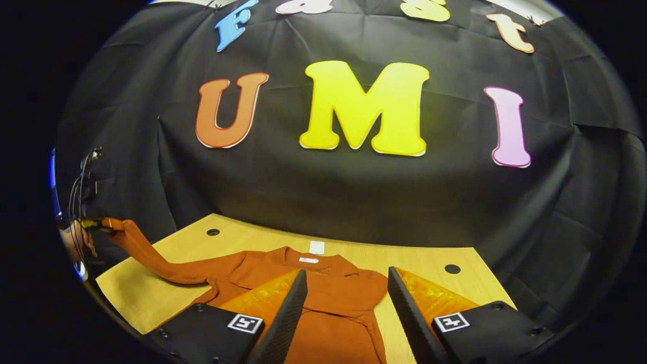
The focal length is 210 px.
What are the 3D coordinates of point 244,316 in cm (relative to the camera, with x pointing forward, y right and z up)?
(7.1, -4.1, -7.4)

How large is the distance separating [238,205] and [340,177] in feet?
1.39

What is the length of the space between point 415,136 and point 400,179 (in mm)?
145

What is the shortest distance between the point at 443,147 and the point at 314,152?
1.219 feet

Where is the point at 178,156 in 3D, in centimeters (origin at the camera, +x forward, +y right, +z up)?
(69.2, -63.8, 12.3)

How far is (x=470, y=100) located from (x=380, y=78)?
285 mm

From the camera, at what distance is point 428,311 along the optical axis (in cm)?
7.2

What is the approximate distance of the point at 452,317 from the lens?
56 millimetres

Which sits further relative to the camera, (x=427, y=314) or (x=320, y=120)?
(x=320, y=120)

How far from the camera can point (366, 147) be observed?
53.4 centimetres

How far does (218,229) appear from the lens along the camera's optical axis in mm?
666

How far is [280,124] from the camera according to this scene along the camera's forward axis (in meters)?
0.58

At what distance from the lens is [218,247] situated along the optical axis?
1.809ft

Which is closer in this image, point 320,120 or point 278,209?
point 320,120

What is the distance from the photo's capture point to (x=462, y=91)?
430 mm

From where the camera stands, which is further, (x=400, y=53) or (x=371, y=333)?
(x=400, y=53)

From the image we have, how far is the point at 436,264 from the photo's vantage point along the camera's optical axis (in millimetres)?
496
